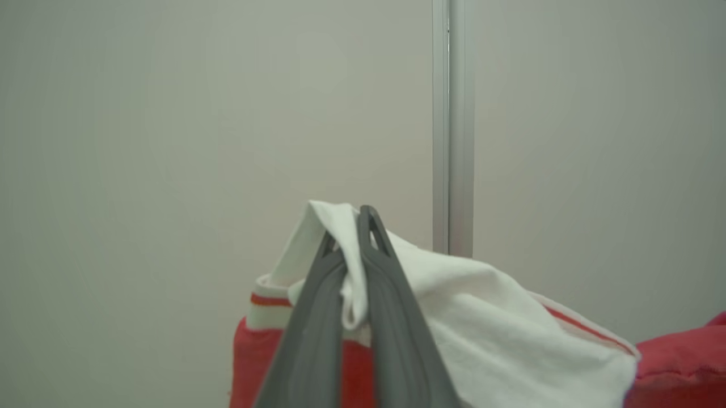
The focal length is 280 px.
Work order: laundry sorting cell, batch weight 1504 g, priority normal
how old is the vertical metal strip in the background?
Can't tell from the photo.
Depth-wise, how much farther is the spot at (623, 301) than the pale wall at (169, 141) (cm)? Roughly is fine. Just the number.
17
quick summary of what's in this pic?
A dark gripper is in front of a pale background with some red and white cloth at its fingertips.
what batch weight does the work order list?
The work order lists a batch weight of 1504 g.
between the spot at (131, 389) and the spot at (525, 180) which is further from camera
spot at (525, 180)
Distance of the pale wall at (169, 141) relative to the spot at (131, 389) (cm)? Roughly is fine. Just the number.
32
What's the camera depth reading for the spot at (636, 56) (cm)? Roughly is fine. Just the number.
47
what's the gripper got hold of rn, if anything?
It's pinching a piece of white fabric with red trim.
